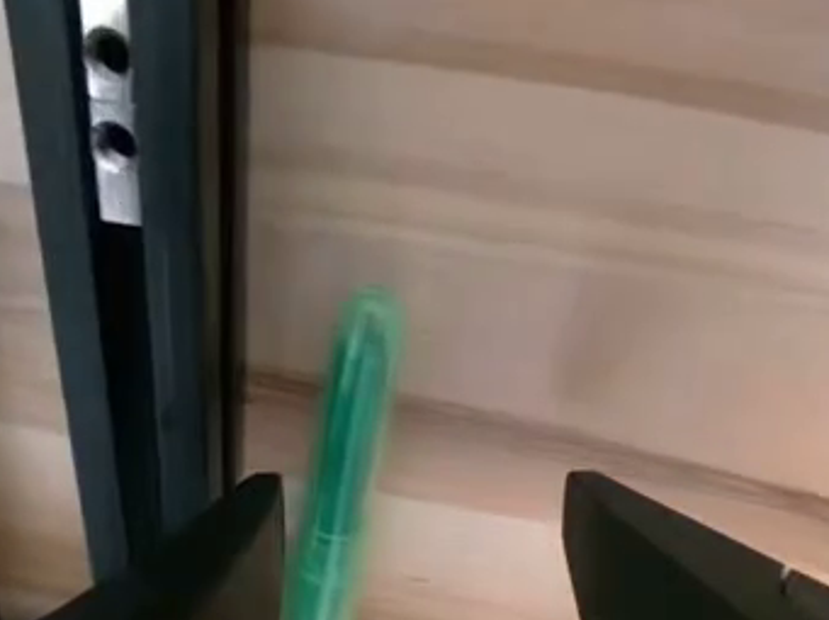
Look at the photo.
Looking from the camera, should the label 'the dark frame rail at 144,273 is on the left of the green marker at 331,497' be rejected?
(A) yes (B) no
B

An arrow drawn on the photo from the green marker at 331,497 to the dark frame rail at 144,273 points which way horizontally, left or right?
(A) left (B) right
A

